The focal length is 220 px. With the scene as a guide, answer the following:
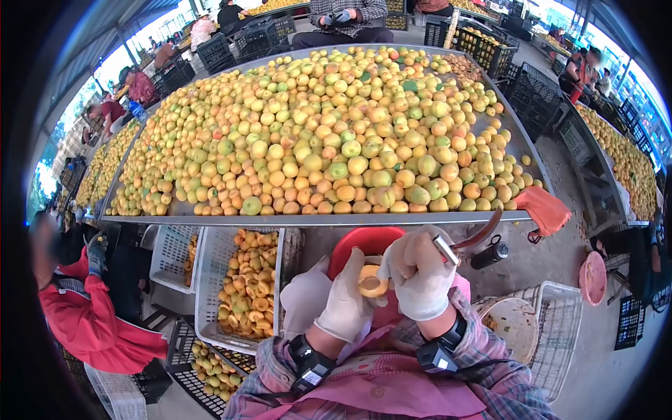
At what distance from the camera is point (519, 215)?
0.464m

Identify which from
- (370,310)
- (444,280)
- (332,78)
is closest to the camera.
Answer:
(444,280)

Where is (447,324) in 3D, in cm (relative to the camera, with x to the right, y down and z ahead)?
(11.5, 13.8, 22.0)

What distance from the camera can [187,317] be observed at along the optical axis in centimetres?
58.3

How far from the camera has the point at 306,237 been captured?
943 mm

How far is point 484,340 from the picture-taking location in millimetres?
230

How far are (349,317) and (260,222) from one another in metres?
0.338

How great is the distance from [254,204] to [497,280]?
103.0 centimetres

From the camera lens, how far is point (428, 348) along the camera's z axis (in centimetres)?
21.0

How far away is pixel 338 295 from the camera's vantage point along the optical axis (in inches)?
10.87

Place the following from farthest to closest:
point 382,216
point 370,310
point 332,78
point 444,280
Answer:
1. point 332,78
2. point 382,216
3. point 370,310
4. point 444,280

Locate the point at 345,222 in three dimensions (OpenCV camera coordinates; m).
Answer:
(-0.017, 0.023, 0.479)

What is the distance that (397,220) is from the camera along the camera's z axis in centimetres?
47.2

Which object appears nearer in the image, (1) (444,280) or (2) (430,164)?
(1) (444,280)

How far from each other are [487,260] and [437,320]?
64.1cm

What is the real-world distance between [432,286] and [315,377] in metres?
0.185

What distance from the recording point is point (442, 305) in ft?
0.709

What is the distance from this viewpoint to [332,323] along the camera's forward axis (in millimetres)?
264

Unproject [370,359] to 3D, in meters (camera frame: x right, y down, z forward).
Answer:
(0.032, 0.278, 0.333)

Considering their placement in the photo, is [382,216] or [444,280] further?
[382,216]

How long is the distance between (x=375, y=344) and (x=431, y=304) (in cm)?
29.0

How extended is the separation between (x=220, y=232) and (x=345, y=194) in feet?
2.032
